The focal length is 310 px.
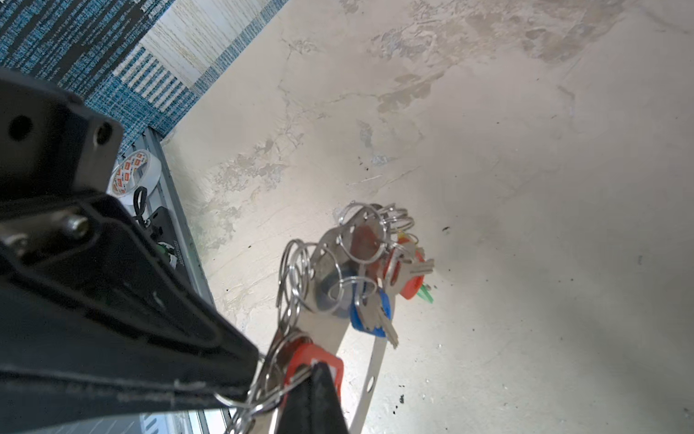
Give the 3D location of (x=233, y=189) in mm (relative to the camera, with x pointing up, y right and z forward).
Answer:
(35, -158, 409)

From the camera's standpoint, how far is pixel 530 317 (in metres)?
0.239

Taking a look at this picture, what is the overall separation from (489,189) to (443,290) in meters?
0.090

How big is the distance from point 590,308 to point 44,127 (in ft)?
0.982

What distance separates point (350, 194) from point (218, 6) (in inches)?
17.29

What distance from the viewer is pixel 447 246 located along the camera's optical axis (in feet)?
0.907

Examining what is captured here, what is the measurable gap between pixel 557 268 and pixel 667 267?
0.055 m

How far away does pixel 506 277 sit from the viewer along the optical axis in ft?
0.829

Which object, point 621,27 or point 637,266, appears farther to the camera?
point 621,27

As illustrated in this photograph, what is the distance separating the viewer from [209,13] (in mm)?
514

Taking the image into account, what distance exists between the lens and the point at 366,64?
38.8cm

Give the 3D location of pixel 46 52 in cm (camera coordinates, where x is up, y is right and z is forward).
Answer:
(23.7, -46.1, 41.7)

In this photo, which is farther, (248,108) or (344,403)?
(248,108)

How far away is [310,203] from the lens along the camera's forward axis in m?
0.349

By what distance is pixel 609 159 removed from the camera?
0.834 ft

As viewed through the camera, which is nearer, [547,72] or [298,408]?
[298,408]

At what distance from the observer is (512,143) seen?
0.936 feet

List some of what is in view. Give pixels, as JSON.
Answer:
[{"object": "red tag", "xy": [316, 357]}, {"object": "keys", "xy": [371, 316]}]
